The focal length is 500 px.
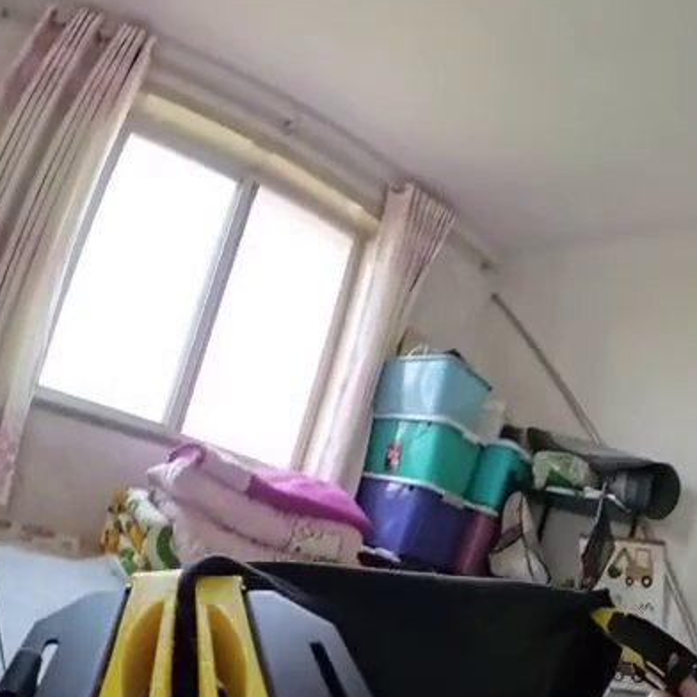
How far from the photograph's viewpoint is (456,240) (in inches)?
149.75

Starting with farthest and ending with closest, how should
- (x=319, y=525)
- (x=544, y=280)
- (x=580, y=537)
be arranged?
(x=544, y=280)
(x=580, y=537)
(x=319, y=525)

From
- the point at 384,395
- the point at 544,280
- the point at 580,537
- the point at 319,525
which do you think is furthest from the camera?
the point at 544,280

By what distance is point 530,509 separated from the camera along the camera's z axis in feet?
8.895

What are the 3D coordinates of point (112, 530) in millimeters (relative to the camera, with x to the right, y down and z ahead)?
(-1008, 750, 1897)

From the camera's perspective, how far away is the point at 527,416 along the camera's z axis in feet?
10.875

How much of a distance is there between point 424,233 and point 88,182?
205.7 centimetres

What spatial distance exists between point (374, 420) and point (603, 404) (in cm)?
142.8

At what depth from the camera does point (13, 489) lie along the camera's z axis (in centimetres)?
186.6

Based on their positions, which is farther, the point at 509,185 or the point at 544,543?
the point at 509,185

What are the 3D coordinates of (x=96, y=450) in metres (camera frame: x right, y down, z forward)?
(-1.174, 0.431, 2.142)

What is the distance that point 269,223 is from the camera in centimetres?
313.4

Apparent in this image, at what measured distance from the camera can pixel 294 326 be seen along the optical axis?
3173 mm

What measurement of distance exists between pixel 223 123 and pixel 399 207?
46.61 inches

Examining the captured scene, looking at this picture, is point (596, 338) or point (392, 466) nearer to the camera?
point (392, 466)

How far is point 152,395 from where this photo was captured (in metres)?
2.556

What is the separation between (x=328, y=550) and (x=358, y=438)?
3.315ft

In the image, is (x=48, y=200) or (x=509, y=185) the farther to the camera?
(x=509, y=185)

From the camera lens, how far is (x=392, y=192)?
137.09 inches

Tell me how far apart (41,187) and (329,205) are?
1.756 meters

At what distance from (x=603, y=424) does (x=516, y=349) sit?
2.765ft

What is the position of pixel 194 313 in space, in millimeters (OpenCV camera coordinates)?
(-820, -215, 2758)

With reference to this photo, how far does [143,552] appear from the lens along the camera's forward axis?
1611 millimetres
